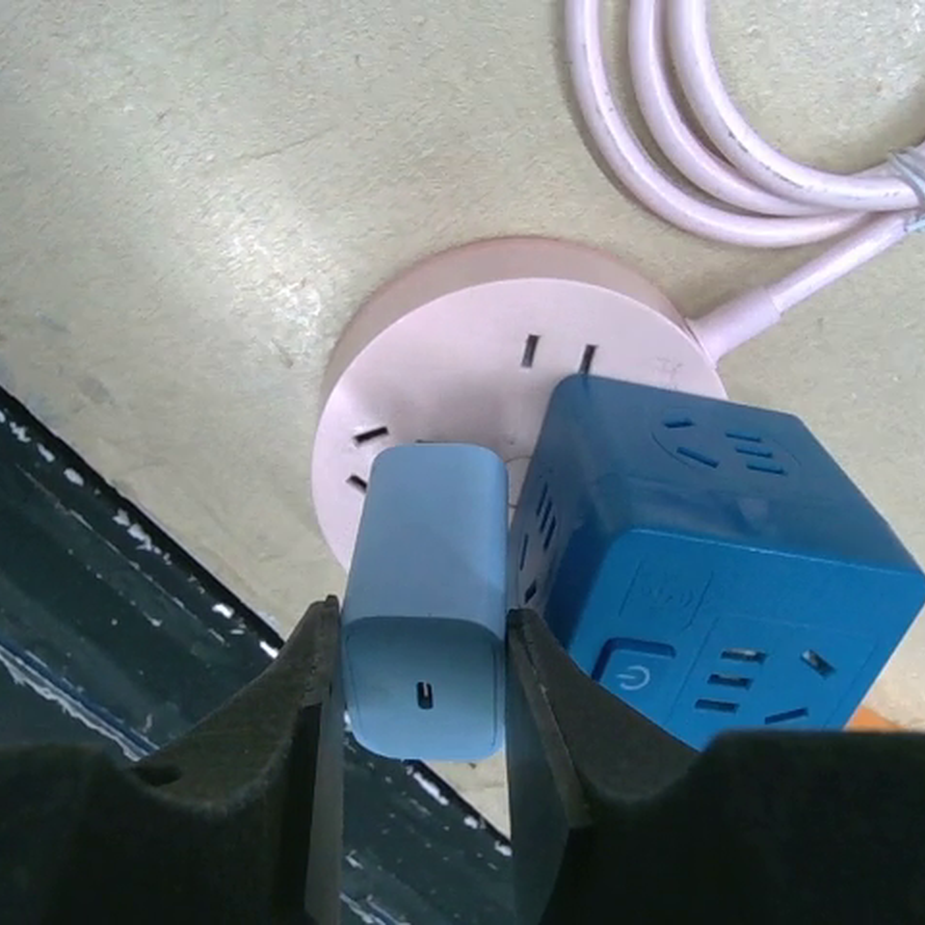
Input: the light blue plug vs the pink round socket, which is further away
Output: Between the light blue plug and the pink round socket, the one lying at greater depth is the pink round socket.
